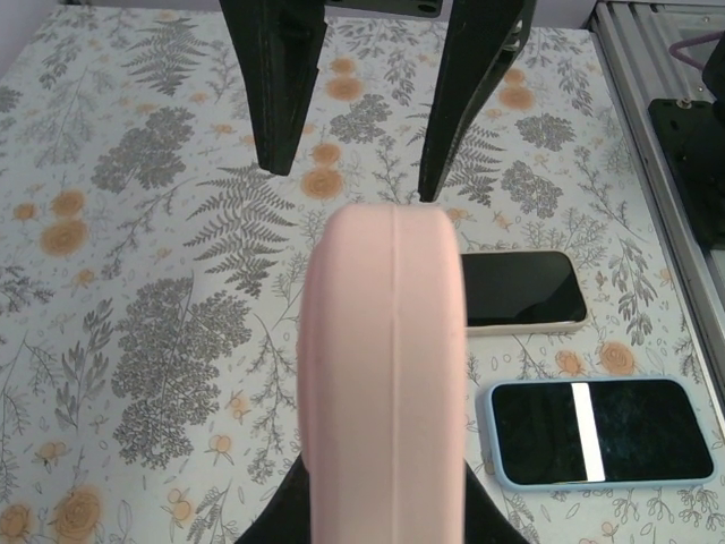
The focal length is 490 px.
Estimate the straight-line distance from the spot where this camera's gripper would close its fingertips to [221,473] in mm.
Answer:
280

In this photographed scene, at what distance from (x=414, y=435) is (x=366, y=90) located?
0.545 metres

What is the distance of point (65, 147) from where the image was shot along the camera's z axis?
19.84 inches

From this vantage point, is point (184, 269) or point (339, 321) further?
point (184, 269)

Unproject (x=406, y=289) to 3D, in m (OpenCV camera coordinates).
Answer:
(0.006, 0.002, 0.064)

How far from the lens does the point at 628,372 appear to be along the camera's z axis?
1.235 feet

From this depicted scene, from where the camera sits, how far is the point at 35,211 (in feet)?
1.504

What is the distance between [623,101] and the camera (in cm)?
55.8

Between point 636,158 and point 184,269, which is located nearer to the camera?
point 184,269

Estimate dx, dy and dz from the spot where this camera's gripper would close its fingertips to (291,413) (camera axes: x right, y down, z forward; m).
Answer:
(-0.055, 0.069, 0.263)

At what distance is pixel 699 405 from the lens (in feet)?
1.186

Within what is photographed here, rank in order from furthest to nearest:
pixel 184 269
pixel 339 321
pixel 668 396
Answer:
pixel 184 269 → pixel 668 396 → pixel 339 321

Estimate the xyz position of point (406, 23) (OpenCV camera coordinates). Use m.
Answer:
(0.057, -0.322, 0.630)

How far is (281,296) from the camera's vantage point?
41.1cm

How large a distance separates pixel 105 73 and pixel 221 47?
0.448ft

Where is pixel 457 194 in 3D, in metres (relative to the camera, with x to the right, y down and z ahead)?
(0.092, -0.075, 0.473)

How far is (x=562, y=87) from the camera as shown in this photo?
0.563 meters

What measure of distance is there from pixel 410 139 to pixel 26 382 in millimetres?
403

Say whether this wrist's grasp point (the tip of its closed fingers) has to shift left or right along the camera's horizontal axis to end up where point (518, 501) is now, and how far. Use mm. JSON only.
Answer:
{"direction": "right", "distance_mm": 102}

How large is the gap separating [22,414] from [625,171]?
571 mm

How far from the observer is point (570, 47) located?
608 millimetres

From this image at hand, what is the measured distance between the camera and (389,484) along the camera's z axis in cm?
6.0

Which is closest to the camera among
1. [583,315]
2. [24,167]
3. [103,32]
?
[583,315]

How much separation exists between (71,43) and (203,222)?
34.8 centimetres

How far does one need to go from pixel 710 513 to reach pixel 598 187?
29.3cm

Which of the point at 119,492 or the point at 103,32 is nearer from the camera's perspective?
the point at 119,492

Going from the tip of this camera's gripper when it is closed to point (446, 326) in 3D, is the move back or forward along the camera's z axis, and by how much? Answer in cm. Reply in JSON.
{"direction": "back", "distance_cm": 3.3}
